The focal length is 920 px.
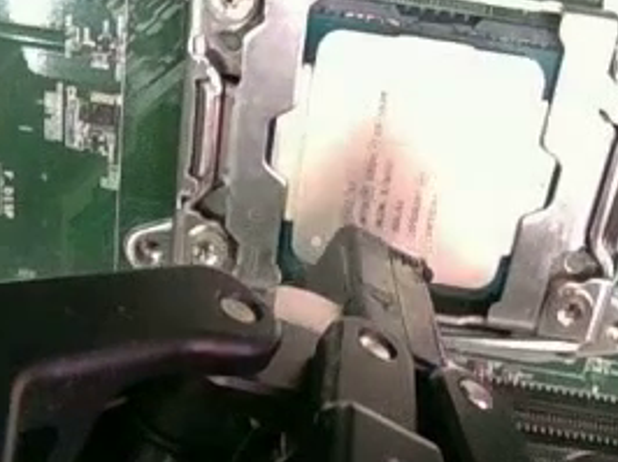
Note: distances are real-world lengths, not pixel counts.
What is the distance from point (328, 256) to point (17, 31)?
0.234 ft

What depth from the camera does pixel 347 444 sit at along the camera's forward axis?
92 millimetres

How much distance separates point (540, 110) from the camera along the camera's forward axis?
6.31 inches

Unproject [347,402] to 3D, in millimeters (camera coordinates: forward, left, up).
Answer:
(100, -4, -19)

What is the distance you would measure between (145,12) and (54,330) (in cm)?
9.0

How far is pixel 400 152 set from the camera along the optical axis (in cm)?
16.4

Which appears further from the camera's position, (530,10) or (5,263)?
(5,263)

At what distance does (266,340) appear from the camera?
11.1cm

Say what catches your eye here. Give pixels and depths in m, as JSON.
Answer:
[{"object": "cpu", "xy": [428, 154], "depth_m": 0.164}]

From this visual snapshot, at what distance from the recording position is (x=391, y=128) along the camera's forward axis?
0.163m

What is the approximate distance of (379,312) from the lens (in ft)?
0.443

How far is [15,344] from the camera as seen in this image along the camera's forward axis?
8.7 cm

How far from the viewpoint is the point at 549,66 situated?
159 millimetres

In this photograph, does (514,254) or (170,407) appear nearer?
(170,407)

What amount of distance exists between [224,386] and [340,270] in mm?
45

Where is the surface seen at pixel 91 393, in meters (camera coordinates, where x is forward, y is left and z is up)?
(0.092, 0.022, -0.017)

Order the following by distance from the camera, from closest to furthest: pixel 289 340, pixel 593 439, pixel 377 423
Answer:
pixel 377 423
pixel 289 340
pixel 593 439
